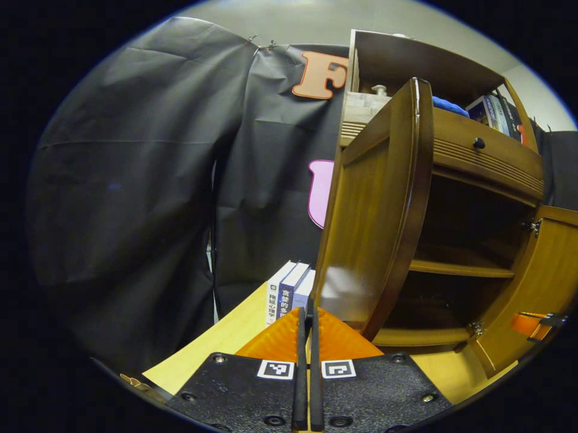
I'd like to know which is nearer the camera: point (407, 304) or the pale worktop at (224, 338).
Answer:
The pale worktop at (224, 338).
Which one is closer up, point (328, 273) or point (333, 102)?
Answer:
Point (328, 273).
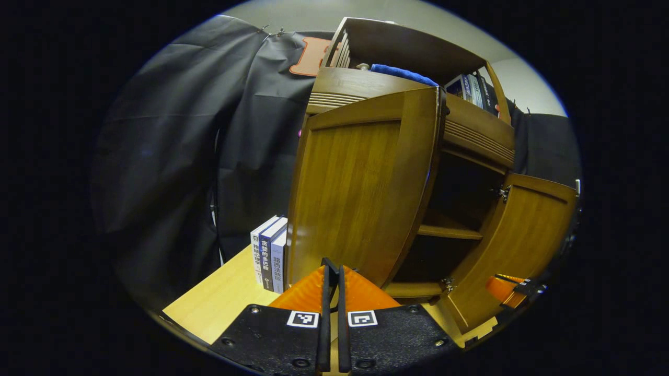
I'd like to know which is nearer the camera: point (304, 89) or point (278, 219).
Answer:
Point (278, 219).
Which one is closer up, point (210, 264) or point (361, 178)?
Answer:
Point (361, 178).
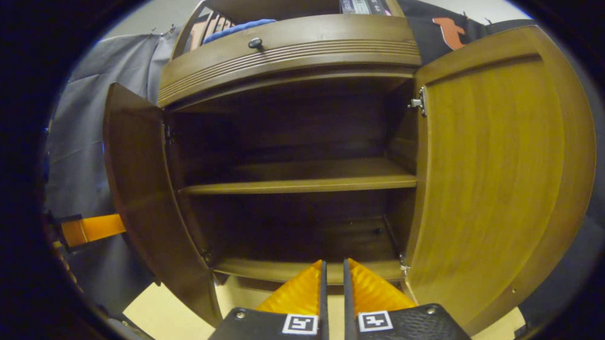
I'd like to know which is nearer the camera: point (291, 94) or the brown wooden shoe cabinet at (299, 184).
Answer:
The brown wooden shoe cabinet at (299, 184).
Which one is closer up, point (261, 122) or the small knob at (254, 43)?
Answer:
The small knob at (254, 43).
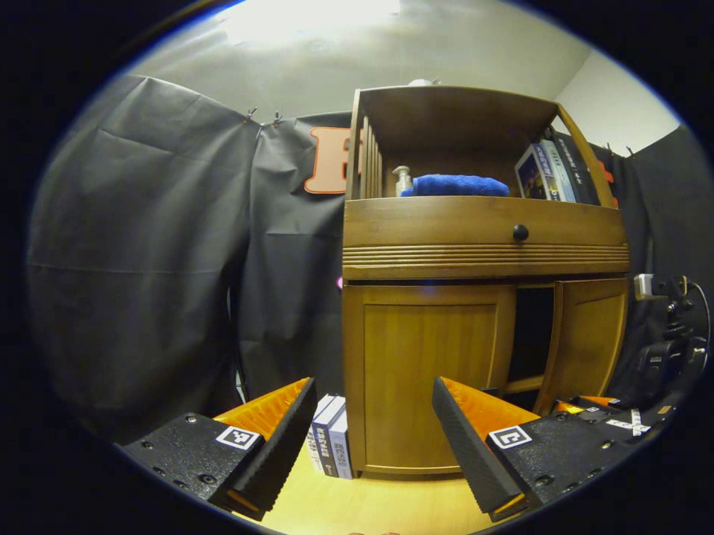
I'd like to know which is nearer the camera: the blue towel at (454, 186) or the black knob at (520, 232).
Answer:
The black knob.
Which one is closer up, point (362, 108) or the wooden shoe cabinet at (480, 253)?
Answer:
The wooden shoe cabinet at (480, 253).
